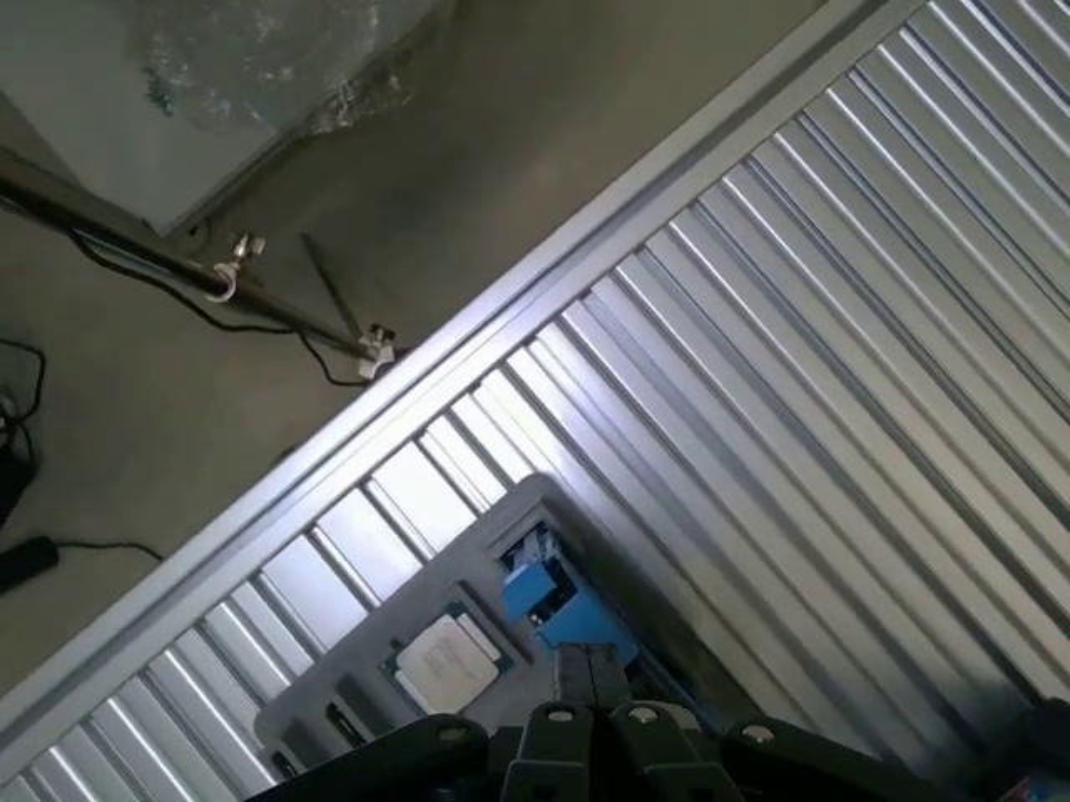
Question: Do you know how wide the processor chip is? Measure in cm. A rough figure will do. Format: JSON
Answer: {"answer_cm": 5}

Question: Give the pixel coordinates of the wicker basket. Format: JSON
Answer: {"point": null}

